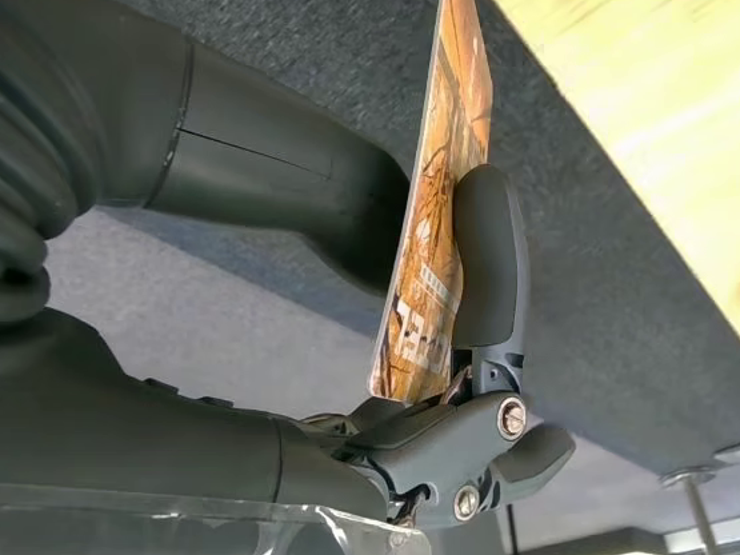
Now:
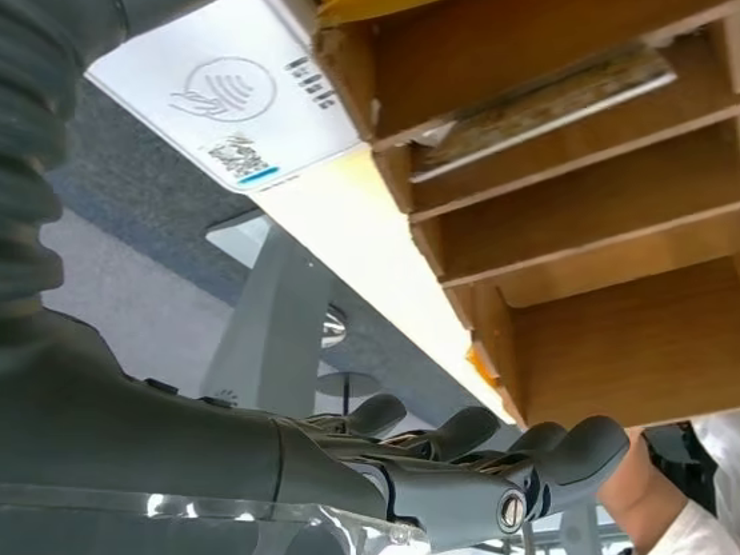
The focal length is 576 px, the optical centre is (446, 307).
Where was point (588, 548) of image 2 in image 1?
out of view
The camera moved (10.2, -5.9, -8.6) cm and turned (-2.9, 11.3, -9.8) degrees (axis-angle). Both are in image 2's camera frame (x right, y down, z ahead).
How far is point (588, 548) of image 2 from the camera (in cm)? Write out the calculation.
Same point in image 1: out of view, so can't triangulate
Depth by eye ≈ 331.5 cm
